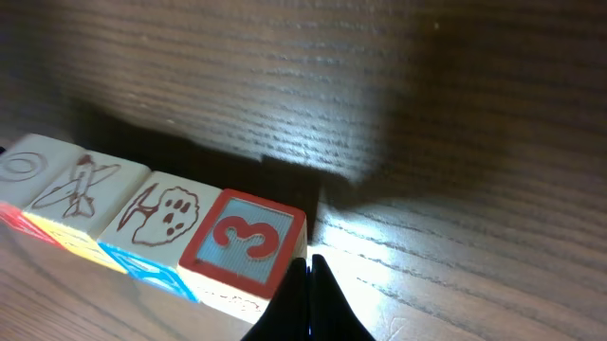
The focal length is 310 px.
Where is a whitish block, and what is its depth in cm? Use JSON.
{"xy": [79, 204], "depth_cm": 10.8}
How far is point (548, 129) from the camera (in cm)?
8.3
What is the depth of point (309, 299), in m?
0.072
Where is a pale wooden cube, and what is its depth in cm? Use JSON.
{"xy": [249, 238], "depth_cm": 9.5}
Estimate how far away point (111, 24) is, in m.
0.115
